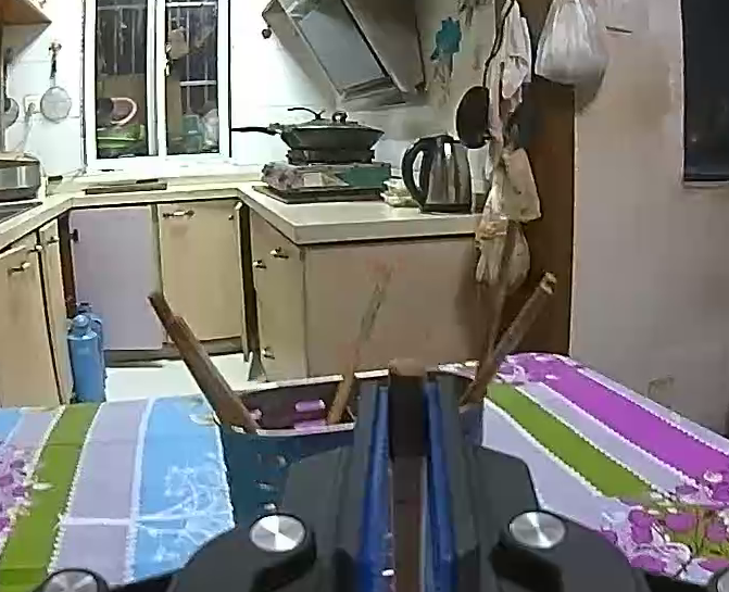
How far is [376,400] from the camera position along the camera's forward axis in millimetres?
118

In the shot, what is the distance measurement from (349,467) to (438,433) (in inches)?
0.61

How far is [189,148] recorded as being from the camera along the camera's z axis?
3411mm

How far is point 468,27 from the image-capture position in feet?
5.988

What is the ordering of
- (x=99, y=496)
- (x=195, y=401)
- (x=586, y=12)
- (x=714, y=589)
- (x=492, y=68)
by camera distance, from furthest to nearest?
1. (x=492, y=68)
2. (x=586, y=12)
3. (x=195, y=401)
4. (x=99, y=496)
5. (x=714, y=589)

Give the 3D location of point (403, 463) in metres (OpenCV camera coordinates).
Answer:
(0.007, 0.030, 0.117)

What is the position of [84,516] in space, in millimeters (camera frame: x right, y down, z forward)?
(-228, 181, 487)

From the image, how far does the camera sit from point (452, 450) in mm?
98

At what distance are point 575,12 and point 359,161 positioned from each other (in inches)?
41.11

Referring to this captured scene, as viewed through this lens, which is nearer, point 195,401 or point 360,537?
point 360,537

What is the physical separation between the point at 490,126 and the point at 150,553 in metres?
1.301

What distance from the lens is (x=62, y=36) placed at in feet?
9.697

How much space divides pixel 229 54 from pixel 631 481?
327.7 cm

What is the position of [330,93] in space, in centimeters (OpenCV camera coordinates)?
(-17.7, -101.5, 326.1)

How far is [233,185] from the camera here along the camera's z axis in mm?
2956

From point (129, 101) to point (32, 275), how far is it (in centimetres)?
164.2

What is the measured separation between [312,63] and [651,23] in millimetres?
2123

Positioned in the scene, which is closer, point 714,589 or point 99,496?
point 714,589

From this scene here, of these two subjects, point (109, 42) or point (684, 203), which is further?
point (109, 42)

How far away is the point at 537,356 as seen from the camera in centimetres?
84.7

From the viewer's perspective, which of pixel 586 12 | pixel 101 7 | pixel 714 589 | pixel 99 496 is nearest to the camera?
pixel 714 589

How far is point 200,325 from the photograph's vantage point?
119.32 inches

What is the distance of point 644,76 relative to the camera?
1459mm
